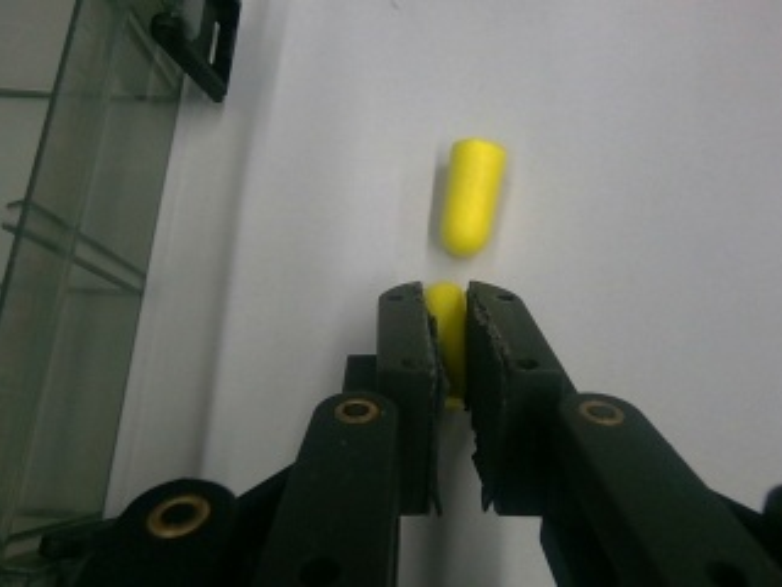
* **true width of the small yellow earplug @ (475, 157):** 11mm
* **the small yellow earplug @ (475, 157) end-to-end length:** 25mm
